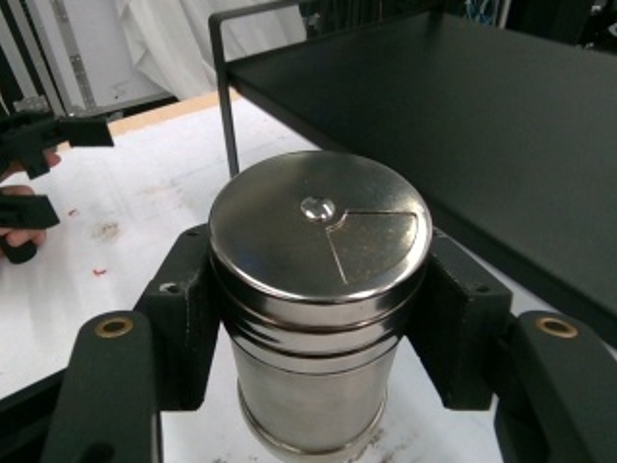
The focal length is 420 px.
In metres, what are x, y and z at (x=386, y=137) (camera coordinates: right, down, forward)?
(0.038, -0.046, 0.210)

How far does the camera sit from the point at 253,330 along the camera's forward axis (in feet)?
0.237

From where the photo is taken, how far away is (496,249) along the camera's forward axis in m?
0.157

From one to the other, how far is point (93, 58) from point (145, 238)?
1.598 metres

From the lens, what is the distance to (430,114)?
0.228 meters

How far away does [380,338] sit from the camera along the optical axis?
0.074 meters

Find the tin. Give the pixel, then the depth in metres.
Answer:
[321, 290], 0.067 metres

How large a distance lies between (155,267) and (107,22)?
1.614 metres

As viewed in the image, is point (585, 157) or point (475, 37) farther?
point (475, 37)

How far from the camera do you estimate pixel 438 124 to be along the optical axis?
0.719 feet

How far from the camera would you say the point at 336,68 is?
0.908ft

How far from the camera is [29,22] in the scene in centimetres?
143.2

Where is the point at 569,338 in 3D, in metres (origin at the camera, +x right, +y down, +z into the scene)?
(0.039, 0.016, 0.066)

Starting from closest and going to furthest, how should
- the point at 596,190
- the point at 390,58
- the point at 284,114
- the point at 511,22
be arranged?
the point at 596,190 → the point at 284,114 → the point at 390,58 → the point at 511,22

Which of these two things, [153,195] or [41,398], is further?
[153,195]

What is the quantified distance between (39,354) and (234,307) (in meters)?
0.280

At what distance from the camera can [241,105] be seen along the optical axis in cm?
57.1

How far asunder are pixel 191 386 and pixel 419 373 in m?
0.232
